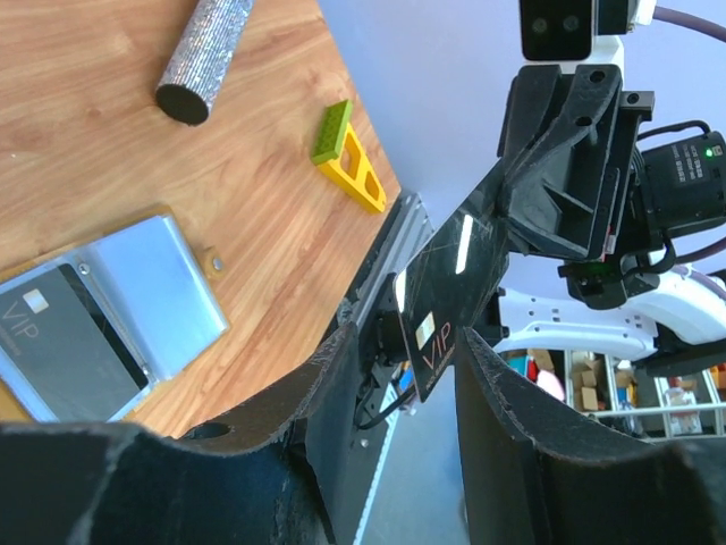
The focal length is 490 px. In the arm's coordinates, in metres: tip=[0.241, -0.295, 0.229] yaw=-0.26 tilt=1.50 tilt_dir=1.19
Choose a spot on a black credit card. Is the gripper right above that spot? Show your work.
Black credit card: pixel (45, 323)
Going straight down, the gripper lands at: (25, 416)
Error right in the picture ≈ -0.008 m, ignoring height (the point only appears right of the landing spot because of the viewpoint)
Error up in the picture ≈ 0.046 m
Picture right, in the arm's axes = (cos(yaw), sin(yaw)) = (cos(-0.26), sin(-0.26)) = (0.966, -0.257)
Picture up, in the arm's axes = (-sin(yaw), cos(yaw)) = (0.257, 0.966)
Move = error right × picture right + error up × picture up = -0.008 × (0.966, -0.257) + 0.046 × (0.257, 0.966) = (0.004, 0.046) m
New position = tip + move = (0.241, -0.295) + (0.004, 0.046) = (0.245, -0.249) m
Length of the move = √(0.004² + 0.046²) = 0.046 m
Lined up (within 0.02 m)? 0.046 ≥ 0.02, so no
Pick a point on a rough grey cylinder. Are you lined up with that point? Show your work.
Rough grey cylinder: pixel (190, 85)
Going straight down, the gripper lands at: (25, 416)
Error right in the picture ≈ 0.005 m
Error up in the picture ≈ 0.233 m
Picture right, in the arm's axes = (cos(yaw), sin(yaw)) = (cos(-0.26), sin(-0.26)) = (0.966, -0.257)
Picture up, in the arm's axes = (-sin(yaw), cos(yaw)) = (0.257, 0.966)
Move = error right × picture right + error up × picture up = 0.005 × (0.966, -0.257) + 0.233 × (0.257, 0.966) = (0.065, 0.224) m
New position = tip + move = (0.241, -0.295) + (0.065, 0.224) = (0.306, -0.071) m
Length of the move = √(0.065² + 0.224²) = 0.233 m
Lined up (within 0.02 m)? 0.233 ≥ 0.02, so no
